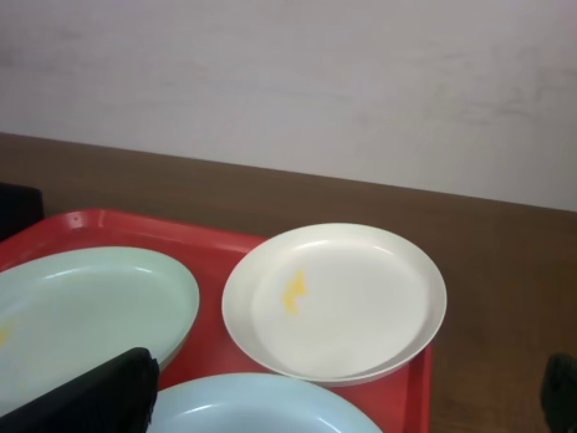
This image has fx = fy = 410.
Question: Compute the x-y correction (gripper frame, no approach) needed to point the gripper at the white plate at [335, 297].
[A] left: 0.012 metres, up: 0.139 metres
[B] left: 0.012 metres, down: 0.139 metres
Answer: [B] left: 0.012 metres, down: 0.139 metres

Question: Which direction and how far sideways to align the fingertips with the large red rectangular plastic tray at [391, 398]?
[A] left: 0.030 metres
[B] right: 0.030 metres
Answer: [B] right: 0.030 metres

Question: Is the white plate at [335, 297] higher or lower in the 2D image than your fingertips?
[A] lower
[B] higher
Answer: [B] higher

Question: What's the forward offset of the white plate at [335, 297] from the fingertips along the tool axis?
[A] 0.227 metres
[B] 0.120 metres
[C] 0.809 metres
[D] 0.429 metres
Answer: [A] 0.227 metres

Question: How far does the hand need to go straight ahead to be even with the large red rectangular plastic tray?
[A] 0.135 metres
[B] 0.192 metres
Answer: [A] 0.135 metres

